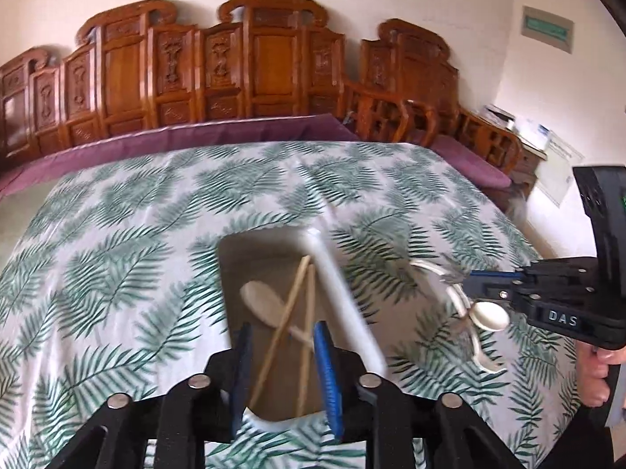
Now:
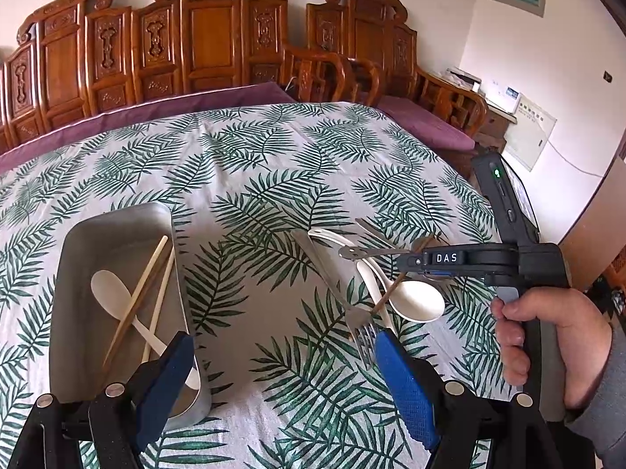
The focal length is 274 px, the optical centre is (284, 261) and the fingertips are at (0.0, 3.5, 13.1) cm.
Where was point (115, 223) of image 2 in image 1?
[259, 241]
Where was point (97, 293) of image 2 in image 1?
[249, 303]
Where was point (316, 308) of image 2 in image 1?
[426, 320]
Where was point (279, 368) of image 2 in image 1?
[407, 363]
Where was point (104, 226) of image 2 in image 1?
[248, 242]
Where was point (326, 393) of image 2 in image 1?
[439, 381]
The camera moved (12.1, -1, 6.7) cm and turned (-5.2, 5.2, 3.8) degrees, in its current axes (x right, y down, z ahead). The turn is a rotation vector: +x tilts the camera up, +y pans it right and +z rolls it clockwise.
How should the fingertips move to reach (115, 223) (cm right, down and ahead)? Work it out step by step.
In image 1: (259, 241)
Lens distortion: too large to triangulate
Depth by eye ~ 24.6 cm
Right of the camera ~ -17.9 cm
Down from the camera ~ -4.0 cm
Offset = (right, down, depth) - fingertips = (-17.9, -4.0, 24.6) - (0.0, 3.5, 13.1) = (-17.9, -7.5, 11.5) cm
If I closed now, would that point be between the fingertips? no
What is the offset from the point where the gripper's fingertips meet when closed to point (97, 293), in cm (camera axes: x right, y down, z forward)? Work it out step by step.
In image 1: (249, 303)
Lens distortion: too large to triangulate
Depth by eye ~ 21.5 cm
Right of the camera ~ -17.9 cm
Down from the camera ~ 3.0 cm
Offset = (right, down, depth) - fingertips = (-17.9, 3.0, 21.5) - (0.0, 3.5, 13.1) = (-17.9, -0.5, 8.4) cm
If I closed now, would that point be between the fingertips? no
